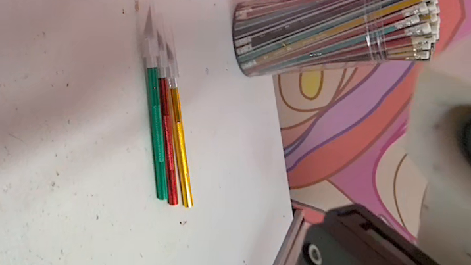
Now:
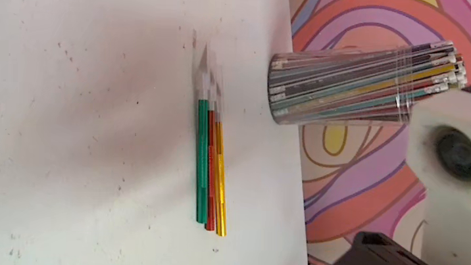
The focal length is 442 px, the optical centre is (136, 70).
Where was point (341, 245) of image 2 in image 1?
[326, 190]
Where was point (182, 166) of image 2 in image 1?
[133, 143]
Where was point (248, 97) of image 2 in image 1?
[210, 54]
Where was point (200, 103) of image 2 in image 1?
[150, 71]
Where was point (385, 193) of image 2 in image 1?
[366, 131]
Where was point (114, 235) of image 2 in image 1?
[50, 236]
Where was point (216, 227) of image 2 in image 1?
[182, 200]
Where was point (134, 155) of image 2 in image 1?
[69, 144]
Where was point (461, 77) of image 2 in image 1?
[433, 7]
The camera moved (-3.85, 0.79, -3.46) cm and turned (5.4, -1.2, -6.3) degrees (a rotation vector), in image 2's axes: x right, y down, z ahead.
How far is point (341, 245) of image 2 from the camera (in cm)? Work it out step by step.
Same point in image 1: (326, 190)
Lens distortion: small, but non-square pixels can throw off triangulation
Depth ≈ 66.2 cm
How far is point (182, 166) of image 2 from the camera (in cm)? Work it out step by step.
Same point in image 1: (133, 143)
Lens distortion: small, but non-square pixels can throw off triangulation
Depth ≈ 34.3 cm
